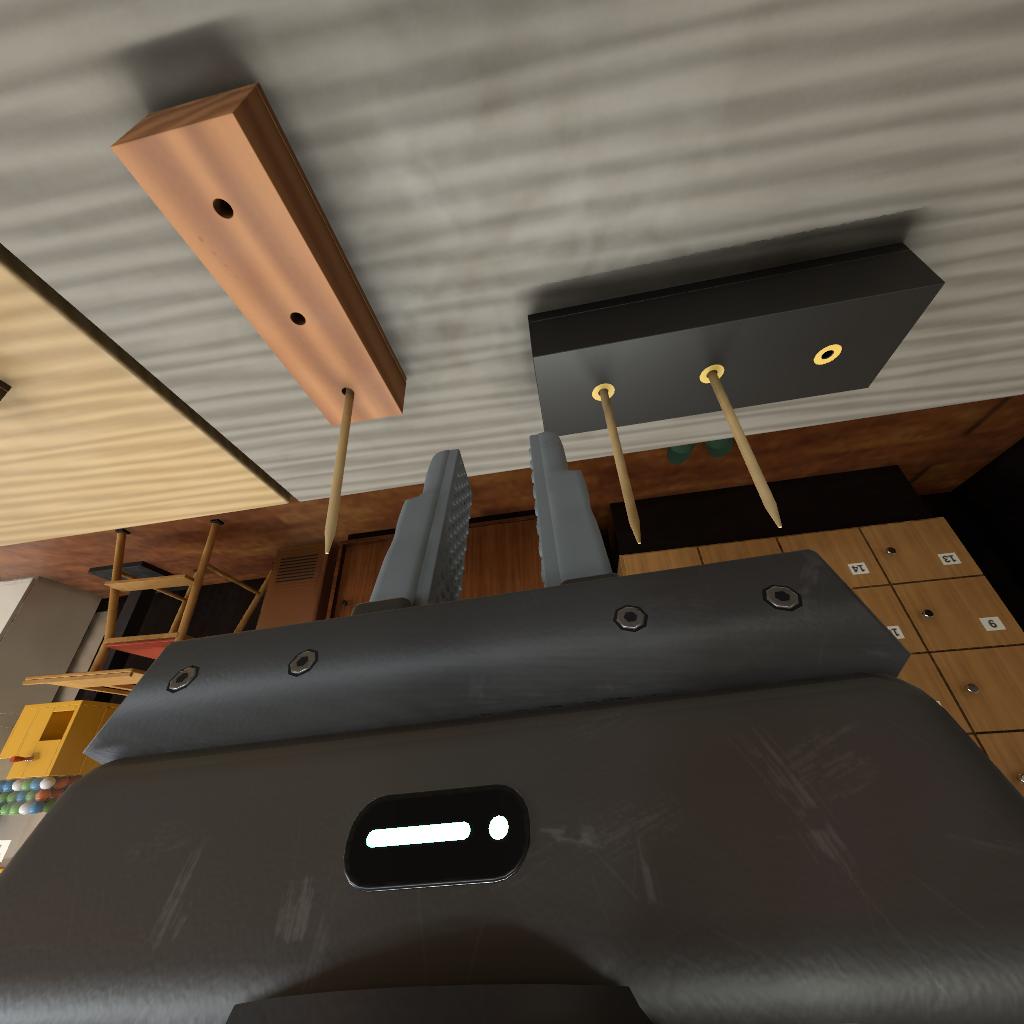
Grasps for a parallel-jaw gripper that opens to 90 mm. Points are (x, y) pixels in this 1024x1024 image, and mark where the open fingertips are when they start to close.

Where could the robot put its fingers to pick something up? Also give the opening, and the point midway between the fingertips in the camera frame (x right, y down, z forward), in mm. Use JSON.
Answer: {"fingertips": [[300, 471], [363, 520]], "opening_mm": 49, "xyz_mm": [-92, -7, 215]}

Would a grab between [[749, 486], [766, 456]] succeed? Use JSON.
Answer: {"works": true}

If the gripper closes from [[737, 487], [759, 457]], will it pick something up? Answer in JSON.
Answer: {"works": true}

